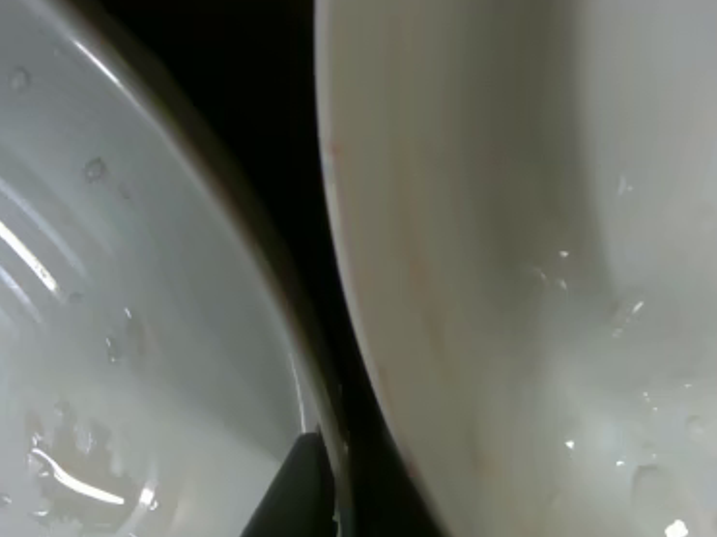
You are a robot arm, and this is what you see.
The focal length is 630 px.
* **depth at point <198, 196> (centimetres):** 8.6
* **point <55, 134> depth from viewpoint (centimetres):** 8.8
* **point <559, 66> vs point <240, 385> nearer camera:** point <559, 66>
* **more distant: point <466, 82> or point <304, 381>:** point <304, 381>
